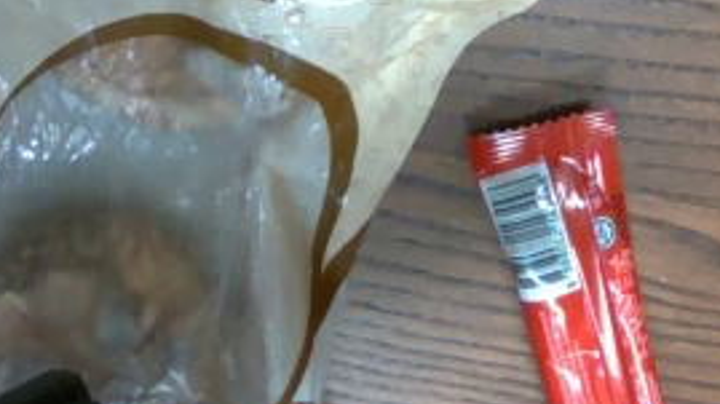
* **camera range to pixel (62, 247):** 18 cm.
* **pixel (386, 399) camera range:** 22 cm.
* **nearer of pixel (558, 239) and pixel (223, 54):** Pixel (223, 54).
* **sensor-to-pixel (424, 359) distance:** 22 cm.
